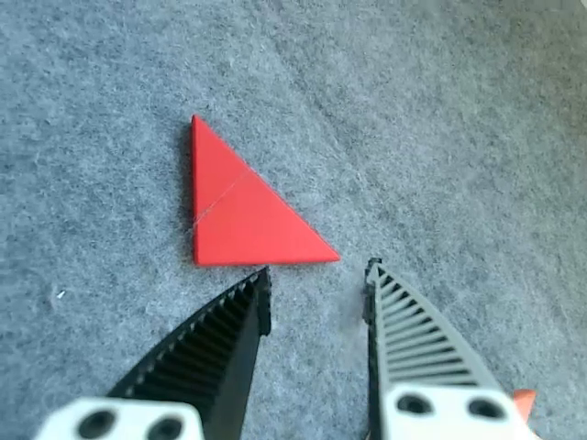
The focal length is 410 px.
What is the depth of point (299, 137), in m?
0.217
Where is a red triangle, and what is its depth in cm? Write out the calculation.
Position in the image: (243, 206)
Opposite edges: (194, 261), (269, 185)
Size in pixels = √((269 - 194)² + (261 - 185)²) = 107 px
Real size ≈ 4.9 cm
Depth = focal length · real size / size in pixels = 410 · 4.9 / 107 = 18.8 cm
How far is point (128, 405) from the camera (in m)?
0.075
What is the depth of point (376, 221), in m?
0.222
